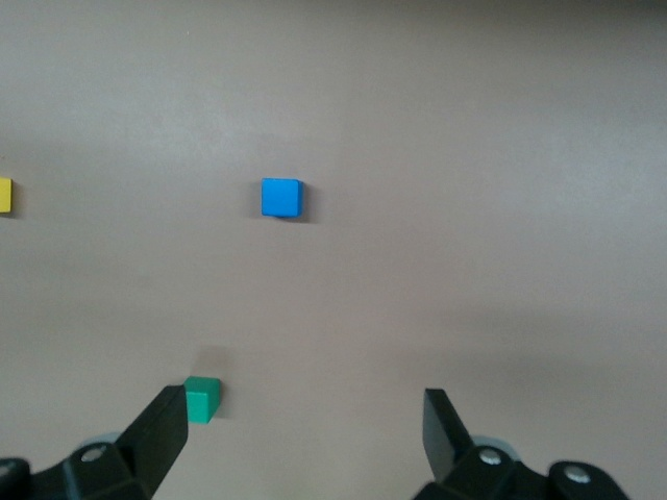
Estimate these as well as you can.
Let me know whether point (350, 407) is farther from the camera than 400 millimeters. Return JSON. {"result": true}
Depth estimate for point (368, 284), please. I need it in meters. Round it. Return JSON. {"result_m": 0.61}
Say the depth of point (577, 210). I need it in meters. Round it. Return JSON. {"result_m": 0.58}
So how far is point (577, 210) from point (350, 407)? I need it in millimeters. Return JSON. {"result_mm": 451}
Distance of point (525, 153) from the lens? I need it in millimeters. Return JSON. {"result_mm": 571}
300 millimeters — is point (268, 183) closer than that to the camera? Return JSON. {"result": false}
